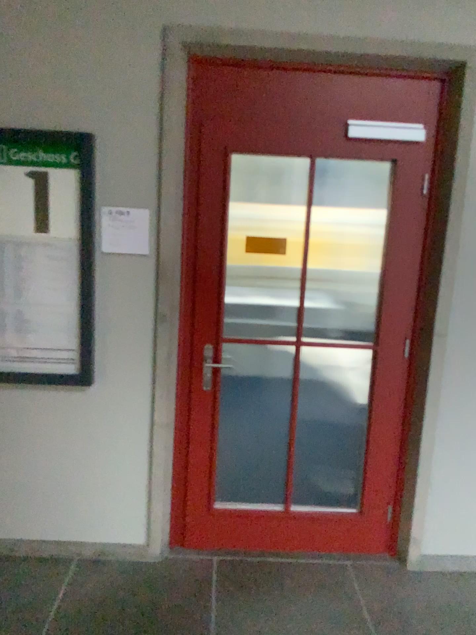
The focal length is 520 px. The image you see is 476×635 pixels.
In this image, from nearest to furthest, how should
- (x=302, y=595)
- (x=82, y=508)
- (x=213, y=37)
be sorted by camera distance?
(x=213, y=37)
(x=302, y=595)
(x=82, y=508)

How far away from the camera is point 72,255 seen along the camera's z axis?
2.36 metres

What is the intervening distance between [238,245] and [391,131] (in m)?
0.87

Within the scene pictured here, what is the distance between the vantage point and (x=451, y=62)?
2.30m

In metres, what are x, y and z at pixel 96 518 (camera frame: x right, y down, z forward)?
(-0.69, 1.02, 2.57)

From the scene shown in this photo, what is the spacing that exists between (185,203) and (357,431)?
139 cm

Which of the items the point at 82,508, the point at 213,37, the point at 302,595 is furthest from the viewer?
the point at 82,508

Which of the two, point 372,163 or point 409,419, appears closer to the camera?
point 372,163

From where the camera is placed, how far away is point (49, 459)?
2.52 m

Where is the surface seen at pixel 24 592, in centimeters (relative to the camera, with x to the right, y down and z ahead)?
(-93, 124, 229)

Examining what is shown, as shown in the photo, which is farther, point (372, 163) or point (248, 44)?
point (372, 163)

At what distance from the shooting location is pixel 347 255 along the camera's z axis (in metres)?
2.44

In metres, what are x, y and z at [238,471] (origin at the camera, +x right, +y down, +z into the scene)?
(0.00, 0.80, 2.62)

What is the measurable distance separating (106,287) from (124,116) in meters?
0.75

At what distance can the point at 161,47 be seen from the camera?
2.22 metres

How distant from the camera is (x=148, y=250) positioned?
2.36 m

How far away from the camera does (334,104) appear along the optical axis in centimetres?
237

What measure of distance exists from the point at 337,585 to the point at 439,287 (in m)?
1.47

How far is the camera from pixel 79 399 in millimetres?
2477

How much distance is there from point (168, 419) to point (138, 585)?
75 cm

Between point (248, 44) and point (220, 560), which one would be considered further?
point (220, 560)

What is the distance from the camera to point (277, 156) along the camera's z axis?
7.78ft

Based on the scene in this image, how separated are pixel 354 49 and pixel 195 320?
54.2 inches
